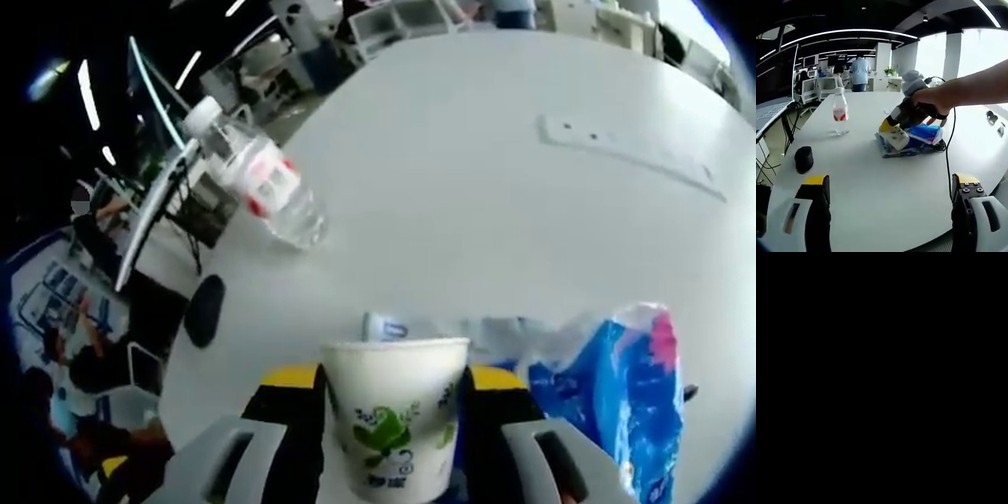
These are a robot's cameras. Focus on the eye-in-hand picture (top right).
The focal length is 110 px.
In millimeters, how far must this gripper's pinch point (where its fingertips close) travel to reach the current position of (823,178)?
70

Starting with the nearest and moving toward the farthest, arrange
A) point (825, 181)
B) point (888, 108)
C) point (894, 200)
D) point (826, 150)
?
point (825, 181)
point (894, 200)
point (826, 150)
point (888, 108)

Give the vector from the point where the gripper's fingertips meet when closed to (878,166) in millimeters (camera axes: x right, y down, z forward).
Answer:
(-14, 55, 161)

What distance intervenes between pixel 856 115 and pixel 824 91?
2.016 meters

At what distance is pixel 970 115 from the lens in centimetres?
72.6

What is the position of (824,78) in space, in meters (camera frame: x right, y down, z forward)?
(-1.201, -0.998, 1.954)

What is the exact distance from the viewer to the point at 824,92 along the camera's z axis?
2.113 m

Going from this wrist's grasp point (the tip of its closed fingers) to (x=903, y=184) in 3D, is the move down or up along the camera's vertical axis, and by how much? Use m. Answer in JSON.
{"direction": "down", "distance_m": 0.084}

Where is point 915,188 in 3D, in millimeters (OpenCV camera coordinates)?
(77, 146, 223)

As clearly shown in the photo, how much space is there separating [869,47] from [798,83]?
16.018 feet

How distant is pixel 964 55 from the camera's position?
5.977ft

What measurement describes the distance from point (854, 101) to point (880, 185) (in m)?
0.671

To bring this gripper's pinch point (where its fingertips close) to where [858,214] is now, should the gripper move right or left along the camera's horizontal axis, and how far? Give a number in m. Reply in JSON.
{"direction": "left", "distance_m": 0.051}

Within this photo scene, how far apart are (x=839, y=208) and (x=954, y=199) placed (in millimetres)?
212

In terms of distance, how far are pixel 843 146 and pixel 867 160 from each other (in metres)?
0.103

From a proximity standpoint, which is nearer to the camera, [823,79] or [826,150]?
[826,150]

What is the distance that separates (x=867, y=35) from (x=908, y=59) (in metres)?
2.331

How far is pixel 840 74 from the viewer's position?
2048 millimetres

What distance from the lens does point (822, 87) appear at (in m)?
2.123

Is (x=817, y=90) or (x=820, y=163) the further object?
(x=817, y=90)

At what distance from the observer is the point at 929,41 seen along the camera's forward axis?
9.867 ft

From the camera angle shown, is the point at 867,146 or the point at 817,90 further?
the point at 817,90

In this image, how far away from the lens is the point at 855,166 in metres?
0.280

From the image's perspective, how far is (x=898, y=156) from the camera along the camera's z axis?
1.051ft

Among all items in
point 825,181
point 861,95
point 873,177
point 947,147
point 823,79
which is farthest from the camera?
point 823,79

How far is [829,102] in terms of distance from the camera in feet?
2.515

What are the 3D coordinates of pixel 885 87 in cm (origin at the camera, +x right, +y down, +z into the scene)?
(11.6, -121.7, 330.6)
